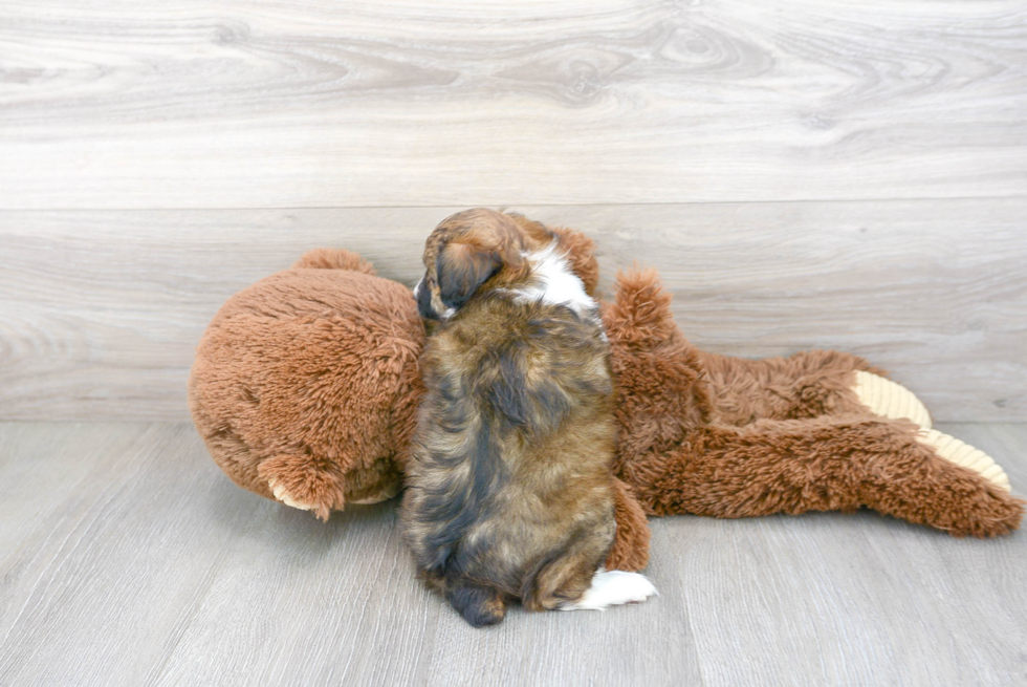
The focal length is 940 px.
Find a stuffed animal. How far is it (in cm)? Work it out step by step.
Pixel: (673, 412)
Edges: (195, 362), (1000, 469)
Span in the image = sqrt((1000 - 195)^2 + (469 - 362)^2) = 812 px
Actual span: about 52.5 cm
Depth = focal length * actual span / span in the image = 940 * 52.5 / 812 = 60.8 cm
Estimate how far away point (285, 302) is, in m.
0.604
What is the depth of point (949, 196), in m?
0.669
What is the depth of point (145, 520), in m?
0.644
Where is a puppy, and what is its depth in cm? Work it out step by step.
Pixel: (511, 426)
Edges: (496, 212), (530, 608)
Span in the image = sqrt((530 - 496)^2 + (608 - 212)^2) = 397 px
Actual span: about 23.3 cm
Depth = focal length * actual span / span in the image = 940 * 23.3 / 397 = 55.2 cm
